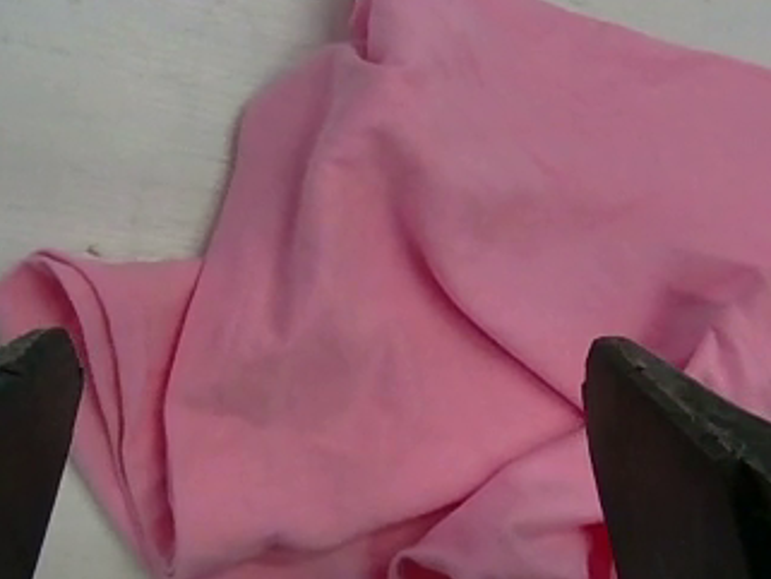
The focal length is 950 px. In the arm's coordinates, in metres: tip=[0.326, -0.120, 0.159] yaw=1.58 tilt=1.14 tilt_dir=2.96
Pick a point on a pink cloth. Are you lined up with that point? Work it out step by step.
Pink cloth: at (332, 440)
Going straight down, the gripper lands at: (164, 406)
Gap right in the image ~ 0.054 m
Gap up in the image ~ -0.009 m
Image right, in the arm's axes = (cos(yaw), sin(yaw)) = (cos(1.58), sin(1.58)) = (-0.009, 1.000)
Image up, in the arm's axes = (-sin(yaw), cos(yaw)) = (-1.000, -0.009)
Move = gap right * image right + gap up * image up = 0.054 * (-0.009, 1.000) + (-0.009) * (-1.000, -0.009) = (0.009, 0.054) m
Goal = tip + move = (0.326, -0.120) + (0.009, 0.054) = (0.335, -0.066) m
Distance to move = sqrt(0.009**2 + 0.054**2) = 0.055 m
Lined up (within 0.02 m)? 0.055 >= 0.02, so no
